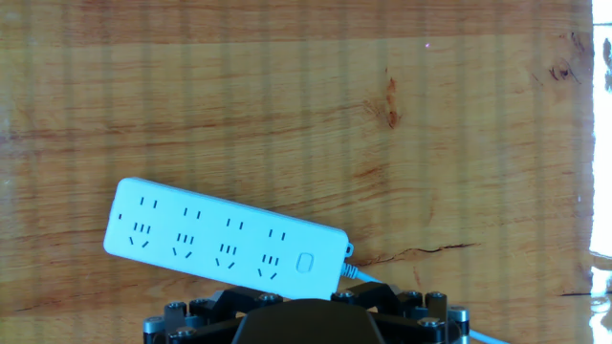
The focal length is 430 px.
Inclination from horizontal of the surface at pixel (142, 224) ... 0°
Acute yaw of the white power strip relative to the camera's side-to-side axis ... 14°
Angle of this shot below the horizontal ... 89°
